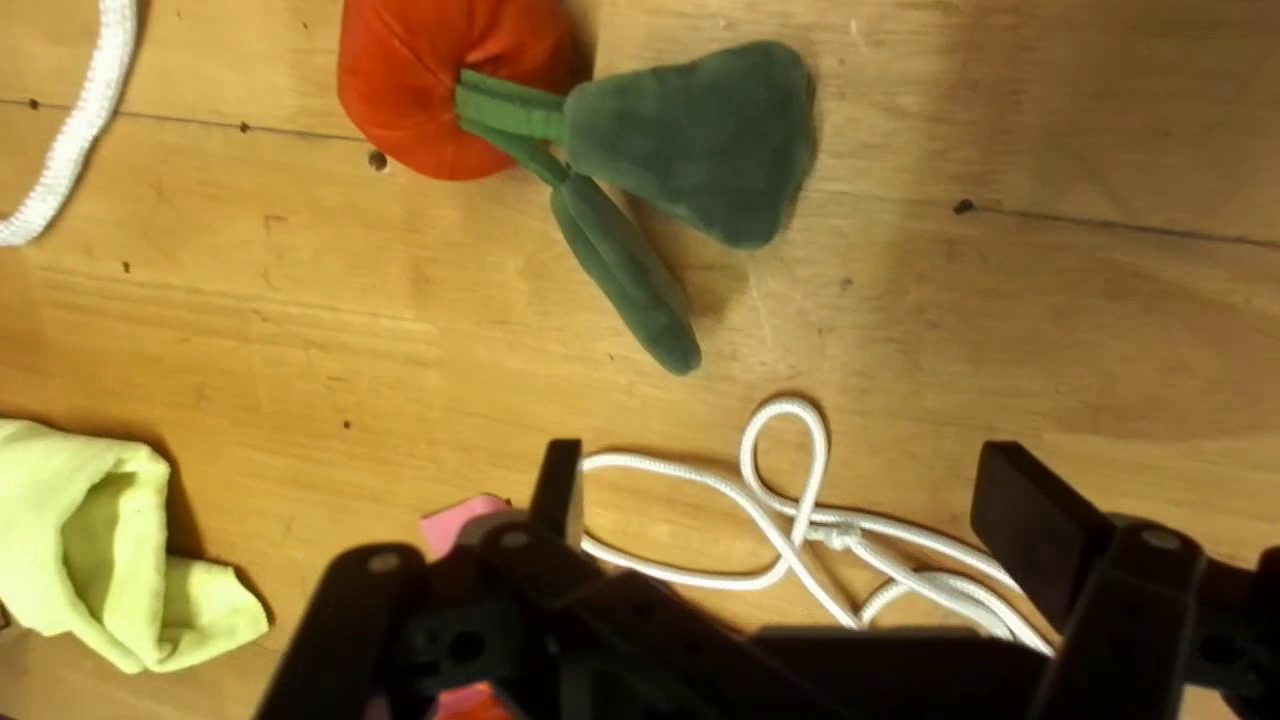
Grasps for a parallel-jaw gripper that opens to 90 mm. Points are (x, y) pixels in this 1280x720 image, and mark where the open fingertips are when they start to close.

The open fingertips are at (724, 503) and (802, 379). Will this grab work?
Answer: Yes

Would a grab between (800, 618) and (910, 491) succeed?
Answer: Yes

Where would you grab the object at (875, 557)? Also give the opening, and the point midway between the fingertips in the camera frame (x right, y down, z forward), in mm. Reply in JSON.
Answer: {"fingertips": [[793, 603], [911, 492]], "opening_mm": 75, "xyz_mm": [87, 78, 307]}

